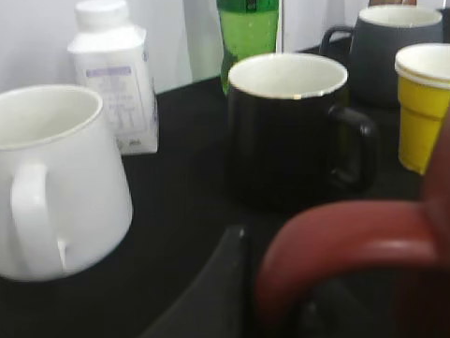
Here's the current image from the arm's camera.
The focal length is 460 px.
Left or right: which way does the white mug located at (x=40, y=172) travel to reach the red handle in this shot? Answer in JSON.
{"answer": "right"}
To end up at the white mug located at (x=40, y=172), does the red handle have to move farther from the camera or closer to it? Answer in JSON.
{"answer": "farther"}
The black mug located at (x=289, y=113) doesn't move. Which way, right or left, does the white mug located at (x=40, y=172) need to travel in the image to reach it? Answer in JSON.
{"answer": "right"}
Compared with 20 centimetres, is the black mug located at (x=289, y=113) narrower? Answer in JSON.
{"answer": true}
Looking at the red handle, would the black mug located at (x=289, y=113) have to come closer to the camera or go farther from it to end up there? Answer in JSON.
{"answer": "closer"}
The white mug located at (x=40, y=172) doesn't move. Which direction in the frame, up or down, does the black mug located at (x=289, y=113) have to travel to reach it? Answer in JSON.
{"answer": "down"}
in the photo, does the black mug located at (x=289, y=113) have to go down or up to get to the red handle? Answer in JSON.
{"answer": "down"}
